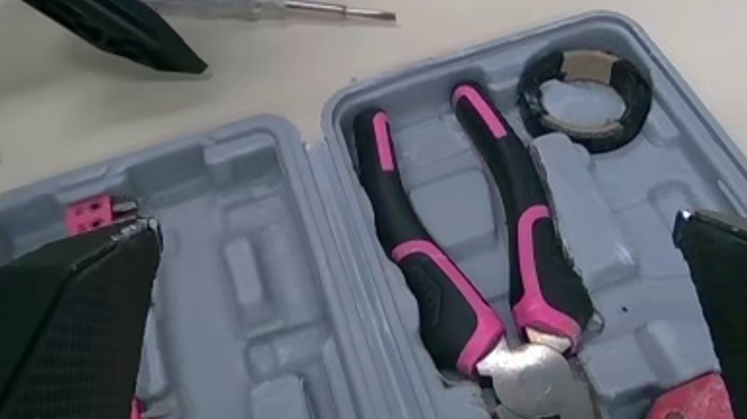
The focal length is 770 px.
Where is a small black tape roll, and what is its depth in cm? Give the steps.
Position in the image: (598, 66)
Endpoints: (520, 79), (646, 115)
Apparent span = sqrt((646 - 520)^2 + (115 - 79)^2) = 131 px
True span: about 4.4 cm
Depth = focal length * true span / apparent span = 770 * 4.4 / 131 = 25.9 cm
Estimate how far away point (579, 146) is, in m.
0.254
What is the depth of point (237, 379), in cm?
22.3
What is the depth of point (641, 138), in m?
0.259
